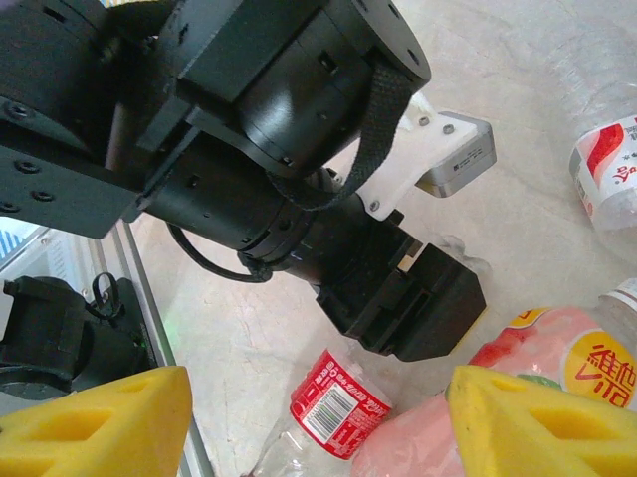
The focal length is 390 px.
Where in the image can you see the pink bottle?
(518, 368)

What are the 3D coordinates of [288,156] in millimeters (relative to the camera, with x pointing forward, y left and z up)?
(134, 9, 29)

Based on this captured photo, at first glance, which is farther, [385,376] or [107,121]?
[385,376]

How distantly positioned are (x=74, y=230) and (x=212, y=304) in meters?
0.270

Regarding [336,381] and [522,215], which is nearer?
[336,381]

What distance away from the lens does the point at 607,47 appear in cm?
32.7

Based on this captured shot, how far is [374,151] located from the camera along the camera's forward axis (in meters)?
0.132

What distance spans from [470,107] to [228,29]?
0.325m

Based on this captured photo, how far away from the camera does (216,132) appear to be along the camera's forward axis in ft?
0.410

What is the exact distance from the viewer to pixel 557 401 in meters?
0.071

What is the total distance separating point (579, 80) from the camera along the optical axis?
0.325 metres

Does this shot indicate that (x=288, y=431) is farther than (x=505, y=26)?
No

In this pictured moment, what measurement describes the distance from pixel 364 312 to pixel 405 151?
0.083 meters

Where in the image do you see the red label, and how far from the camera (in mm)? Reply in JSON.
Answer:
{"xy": [338, 402], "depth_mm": 244}

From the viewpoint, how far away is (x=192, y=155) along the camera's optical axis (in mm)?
142

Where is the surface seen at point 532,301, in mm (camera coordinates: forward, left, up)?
(280, -158, -44)

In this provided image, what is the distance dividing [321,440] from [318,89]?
0.212 metres

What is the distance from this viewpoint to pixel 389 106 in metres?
0.121

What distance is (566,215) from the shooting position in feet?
0.966
